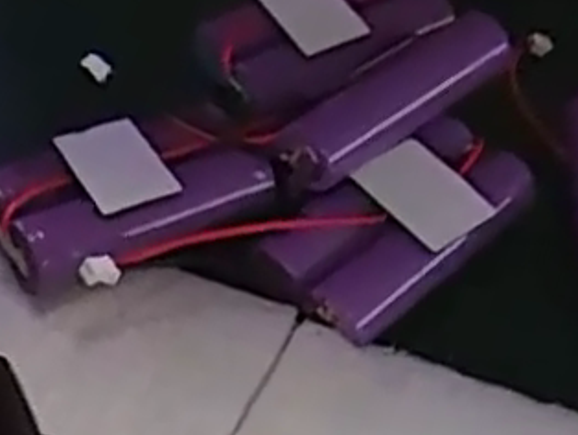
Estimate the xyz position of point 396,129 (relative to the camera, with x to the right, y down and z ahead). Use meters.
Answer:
(0.027, -0.022, 0.301)

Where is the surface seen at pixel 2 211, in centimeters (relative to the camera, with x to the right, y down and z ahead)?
(-6.8, -0.2, 28.0)

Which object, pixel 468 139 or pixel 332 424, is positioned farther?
pixel 468 139

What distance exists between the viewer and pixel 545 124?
1.037 feet

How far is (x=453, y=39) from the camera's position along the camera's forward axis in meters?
0.32

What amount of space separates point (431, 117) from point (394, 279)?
49mm

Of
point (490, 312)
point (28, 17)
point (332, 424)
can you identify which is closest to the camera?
point (332, 424)

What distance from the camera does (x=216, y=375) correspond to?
266 mm

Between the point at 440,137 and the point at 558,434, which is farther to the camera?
the point at 440,137

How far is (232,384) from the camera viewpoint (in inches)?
10.43

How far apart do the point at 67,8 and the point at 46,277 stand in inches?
5.67

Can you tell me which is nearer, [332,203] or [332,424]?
[332,424]

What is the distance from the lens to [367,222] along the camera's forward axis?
28.8 centimetres

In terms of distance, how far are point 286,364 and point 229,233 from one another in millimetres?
35

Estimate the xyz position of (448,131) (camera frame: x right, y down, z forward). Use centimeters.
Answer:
(4.1, -2.2, 30.9)

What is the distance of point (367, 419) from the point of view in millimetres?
264

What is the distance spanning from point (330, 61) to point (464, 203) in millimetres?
62

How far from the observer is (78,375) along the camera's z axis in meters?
0.26

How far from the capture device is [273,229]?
0.930 ft

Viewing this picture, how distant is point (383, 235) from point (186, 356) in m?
0.06

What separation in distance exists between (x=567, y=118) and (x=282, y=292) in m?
0.09

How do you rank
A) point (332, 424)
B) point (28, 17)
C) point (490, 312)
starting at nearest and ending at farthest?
point (332, 424), point (490, 312), point (28, 17)

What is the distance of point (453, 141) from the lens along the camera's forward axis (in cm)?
30.9
